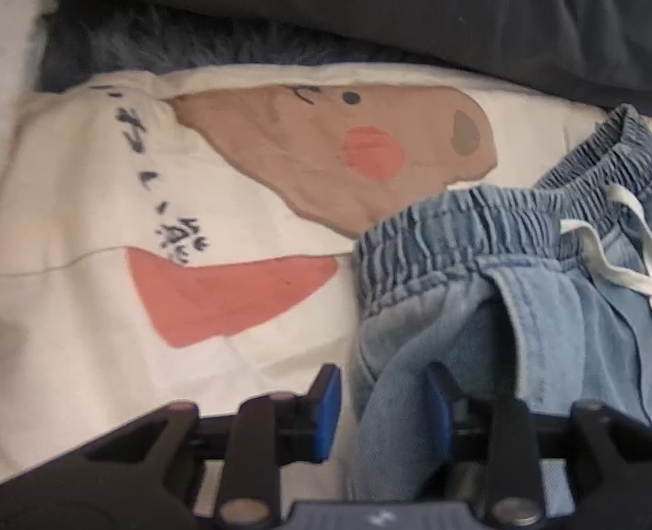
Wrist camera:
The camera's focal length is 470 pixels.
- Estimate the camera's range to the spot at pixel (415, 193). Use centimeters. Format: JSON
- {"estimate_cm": 22.4}
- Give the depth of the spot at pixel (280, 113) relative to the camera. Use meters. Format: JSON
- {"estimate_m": 0.207}
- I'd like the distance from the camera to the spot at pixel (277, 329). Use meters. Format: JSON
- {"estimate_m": 0.170}
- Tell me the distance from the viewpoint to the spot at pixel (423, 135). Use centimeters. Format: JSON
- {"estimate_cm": 23.9}
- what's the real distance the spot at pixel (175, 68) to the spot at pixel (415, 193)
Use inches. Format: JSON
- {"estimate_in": 5.2}
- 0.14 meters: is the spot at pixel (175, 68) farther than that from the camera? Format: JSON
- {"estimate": true}
